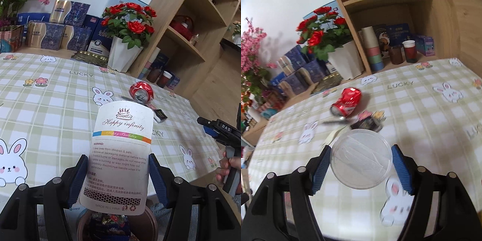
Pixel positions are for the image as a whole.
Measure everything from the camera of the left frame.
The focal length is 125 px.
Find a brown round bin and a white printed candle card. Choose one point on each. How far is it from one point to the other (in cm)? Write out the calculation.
Brown round bin: pixel (149, 224), depth ≈ 31.6 cm
White printed candle card: pixel (120, 161), depth ≈ 10.7 cm
Gap in the image plane ≈ 33.2 cm
Depth gap = 31.6 - 10.7 = 20.9 cm
Straight-line distance = √(gap in the image plane² + depth gap²) = √(33.2² + 20.9²) = 39.2 cm
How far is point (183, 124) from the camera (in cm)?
51.6
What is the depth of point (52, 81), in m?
0.336
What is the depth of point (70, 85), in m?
0.357
